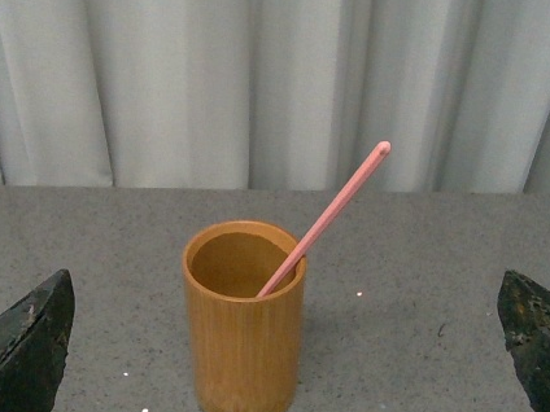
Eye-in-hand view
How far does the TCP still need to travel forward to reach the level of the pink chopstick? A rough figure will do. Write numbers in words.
nineteen centimetres

